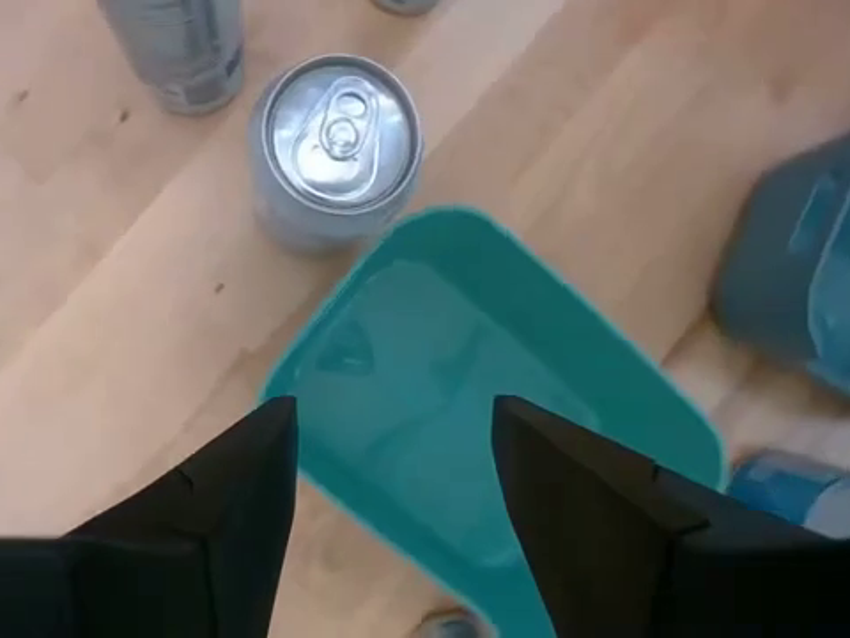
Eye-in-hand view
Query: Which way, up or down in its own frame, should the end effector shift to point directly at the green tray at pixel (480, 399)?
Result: down
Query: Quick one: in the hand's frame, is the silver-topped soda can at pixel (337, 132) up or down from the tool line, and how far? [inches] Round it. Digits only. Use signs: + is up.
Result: 2
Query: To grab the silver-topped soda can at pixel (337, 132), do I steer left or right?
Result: left
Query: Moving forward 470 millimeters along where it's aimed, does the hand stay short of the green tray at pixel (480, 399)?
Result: no
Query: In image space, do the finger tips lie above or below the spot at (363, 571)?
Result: above
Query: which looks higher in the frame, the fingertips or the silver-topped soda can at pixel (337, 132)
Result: the silver-topped soda can at pixel (337, 132)
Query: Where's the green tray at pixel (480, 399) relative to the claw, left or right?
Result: right
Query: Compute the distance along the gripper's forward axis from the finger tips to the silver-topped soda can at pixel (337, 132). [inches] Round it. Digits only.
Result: 4
